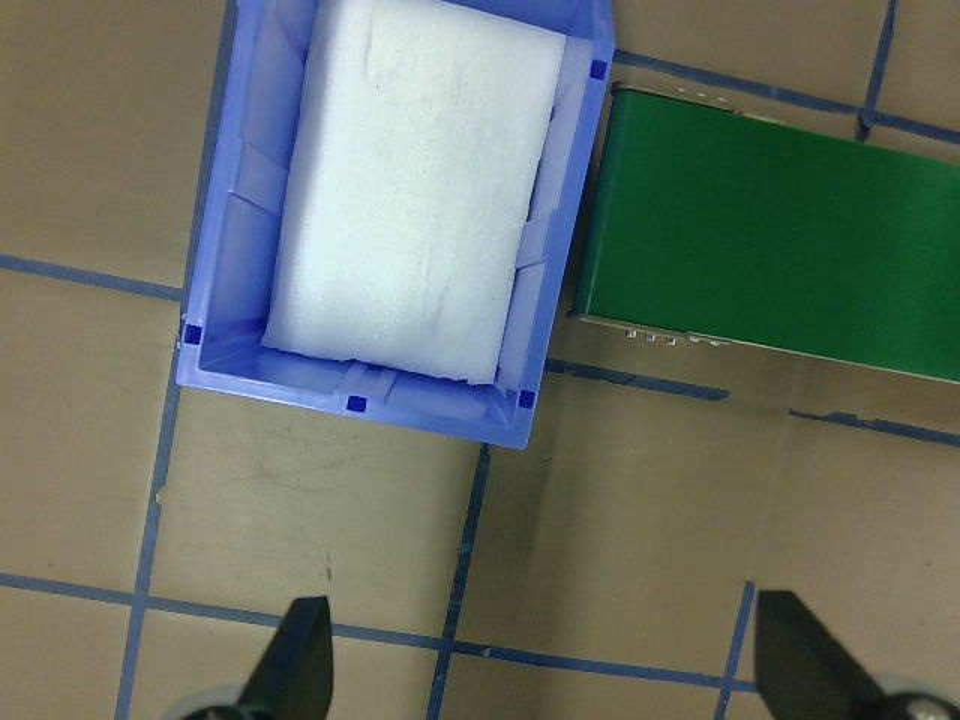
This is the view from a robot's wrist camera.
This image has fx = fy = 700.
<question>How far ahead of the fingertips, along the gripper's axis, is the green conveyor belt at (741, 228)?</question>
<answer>about 12.9 inches</answer>
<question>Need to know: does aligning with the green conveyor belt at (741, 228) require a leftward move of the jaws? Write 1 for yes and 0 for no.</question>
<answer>0</answer>
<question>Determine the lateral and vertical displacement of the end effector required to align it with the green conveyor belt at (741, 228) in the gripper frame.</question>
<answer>right 6.3 inches, then up 4.4 inches</answer>
